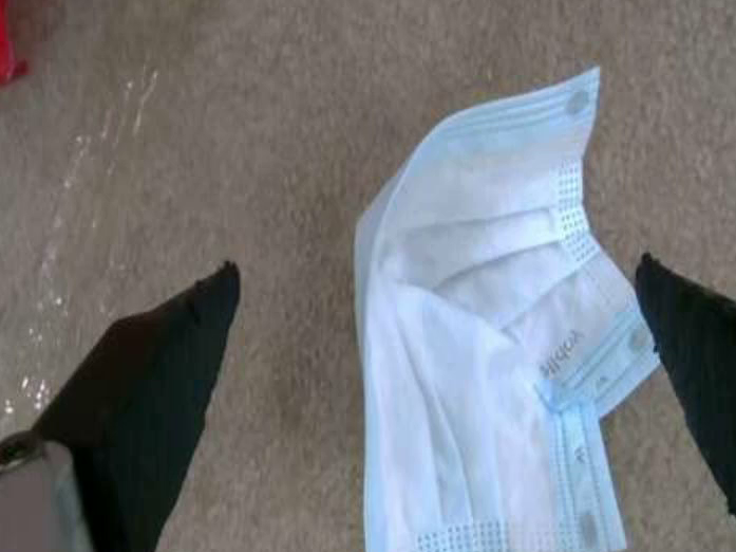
Operator: How far back from the lens is the spot at 572,547? (in inches)
Robot: 5.8 inches
Operator: Report the depth value at the spot at 397,532. (in inches)
Robot: 5.8 inches
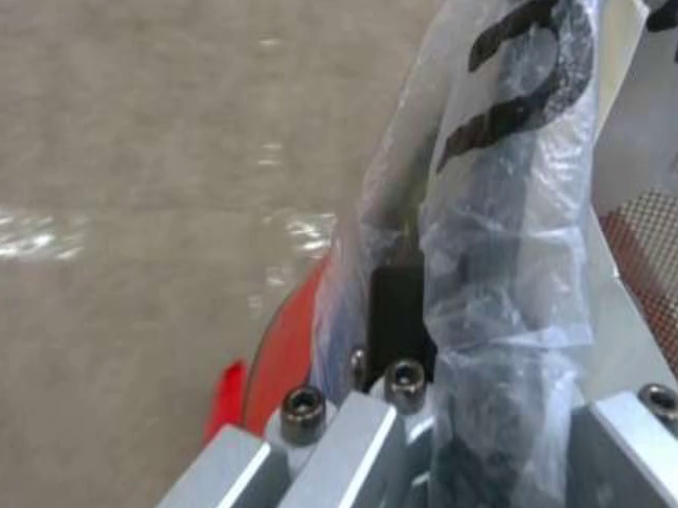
Operator: How far back from the lens is the spot at 147,139? (in inches)
Robot: 21.3 inches
Operator: Report the depth value at the spot at 94,480. (in inches)
Robot: 16.4 inches
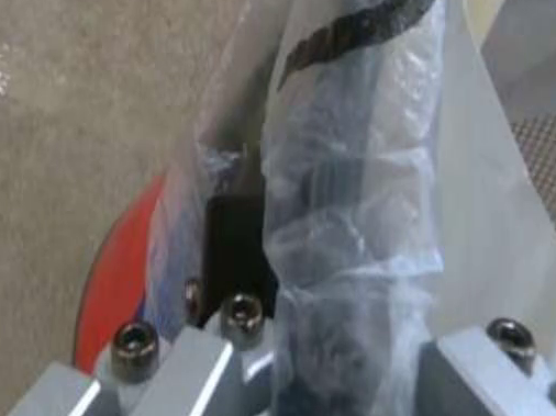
Operator: How far back from the lens is the spot at 32,321? (in inches)
Robot: 16.3 inches
Operator: Report the depth value at the spot at 64,193. (in inches)
Robot: 18.1 inches
